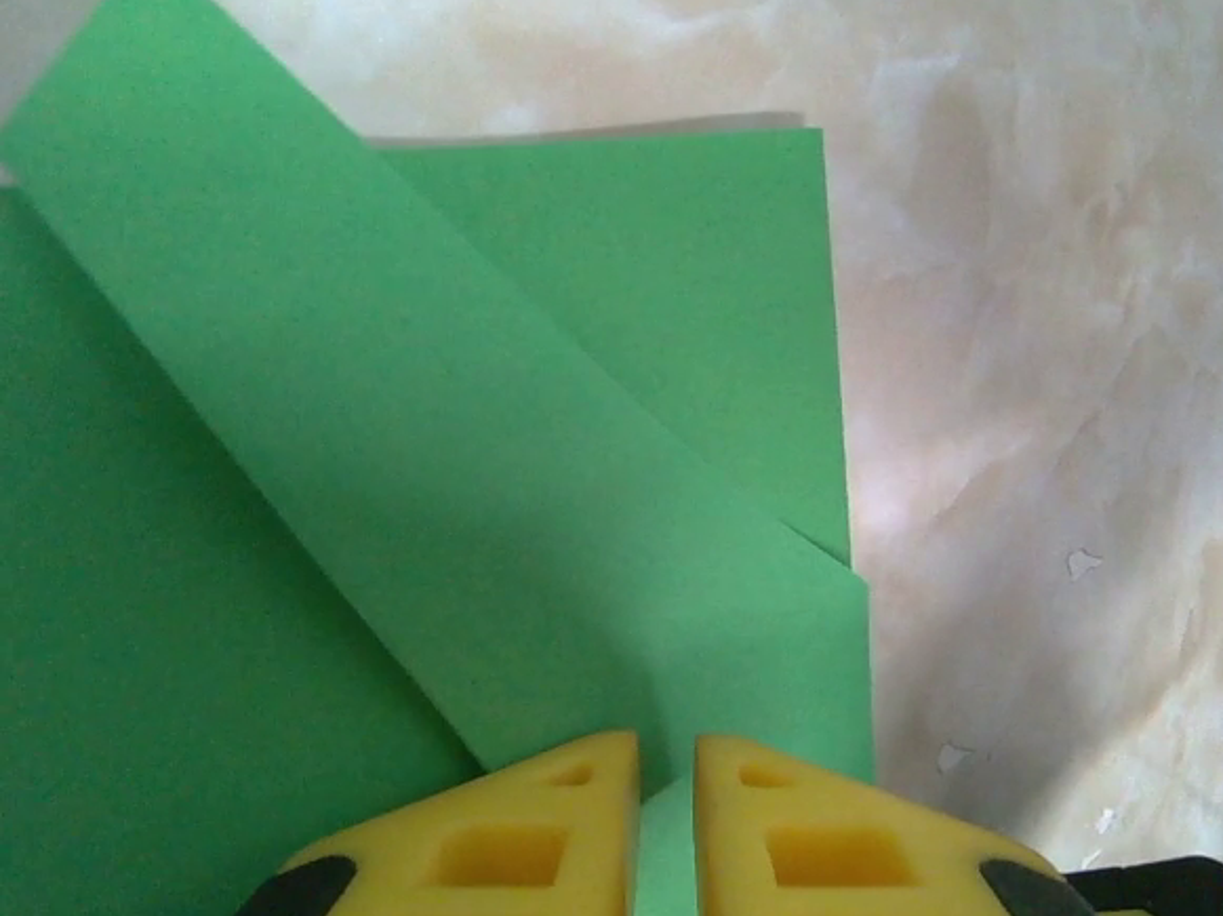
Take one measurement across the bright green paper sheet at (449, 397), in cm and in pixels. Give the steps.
Real size ~ 9.9 cm
Opposite edges: (97, 17), (767, 740)
Apparent size = sqrt((767 - 97)**2 + (740 - 17)**2) = 986 px
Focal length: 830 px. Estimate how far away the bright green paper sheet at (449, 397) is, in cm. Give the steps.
Distance from the camera = focal length * real size / apparent size = 830 * 9.9 / 986 = 8.3 cm
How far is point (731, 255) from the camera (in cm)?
9.5
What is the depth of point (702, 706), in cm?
10.1
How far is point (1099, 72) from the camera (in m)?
0.148
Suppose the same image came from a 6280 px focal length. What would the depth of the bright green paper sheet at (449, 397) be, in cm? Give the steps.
Distance from the camera = focal length * real size / apparent size = 6280 * 9.9 / 986 = 63.1 cm
